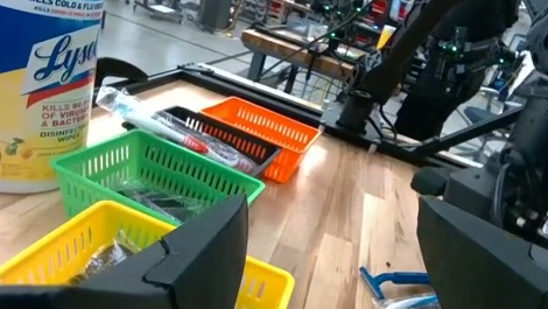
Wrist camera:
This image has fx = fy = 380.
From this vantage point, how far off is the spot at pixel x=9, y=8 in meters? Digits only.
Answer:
0.286
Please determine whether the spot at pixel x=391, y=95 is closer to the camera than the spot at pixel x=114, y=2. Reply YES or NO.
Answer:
YES
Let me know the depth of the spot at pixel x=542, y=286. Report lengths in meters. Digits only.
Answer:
0.058
